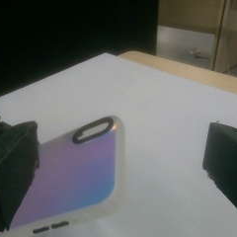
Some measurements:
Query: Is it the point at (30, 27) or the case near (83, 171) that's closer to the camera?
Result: the case near (83, 171)
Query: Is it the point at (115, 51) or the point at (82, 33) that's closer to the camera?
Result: the point at (82, 33)
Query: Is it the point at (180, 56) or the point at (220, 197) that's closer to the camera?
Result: the point at (220, 197)
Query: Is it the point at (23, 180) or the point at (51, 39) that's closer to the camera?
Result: the point at (23, 180)
